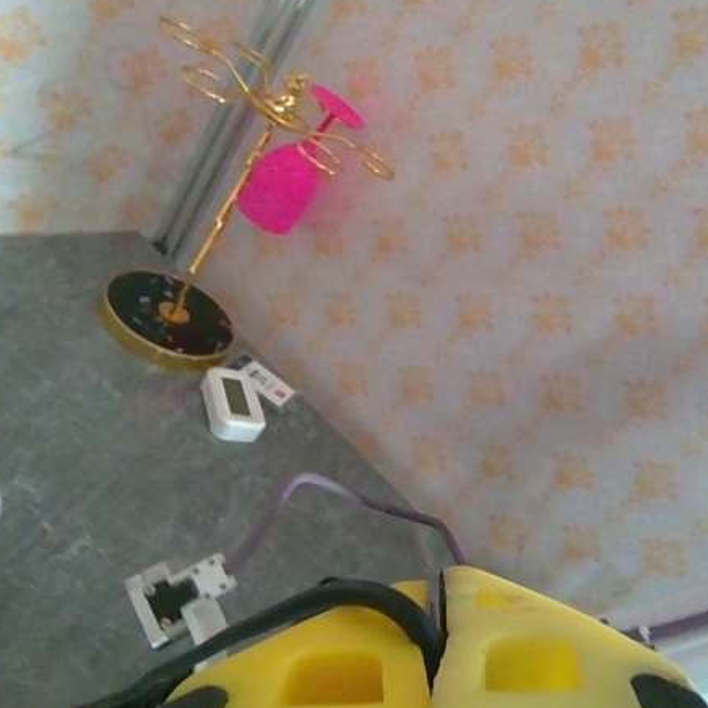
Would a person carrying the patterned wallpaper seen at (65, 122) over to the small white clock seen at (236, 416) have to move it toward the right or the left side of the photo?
right
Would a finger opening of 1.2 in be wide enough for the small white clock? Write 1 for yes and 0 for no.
0
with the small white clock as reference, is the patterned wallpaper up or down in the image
up
